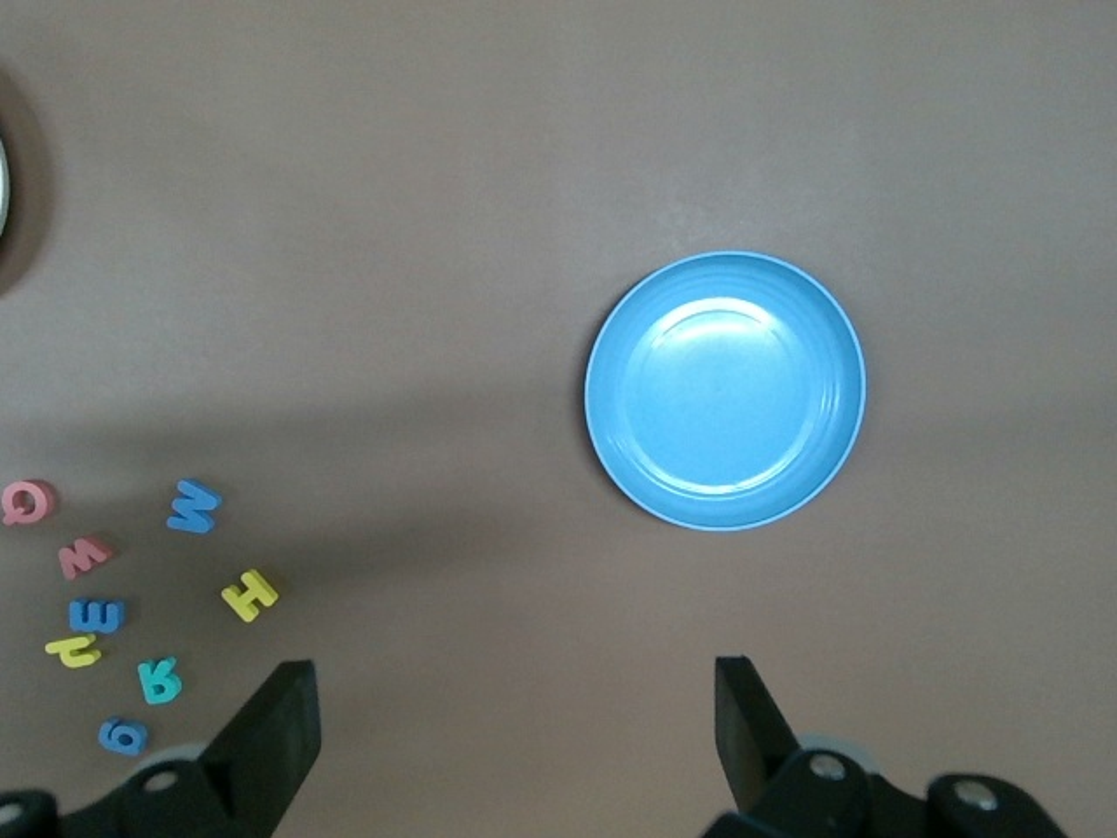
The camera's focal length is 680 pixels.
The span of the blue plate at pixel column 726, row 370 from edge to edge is 19.7 cm.
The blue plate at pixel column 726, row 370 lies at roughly 49.0 cm from the camera.
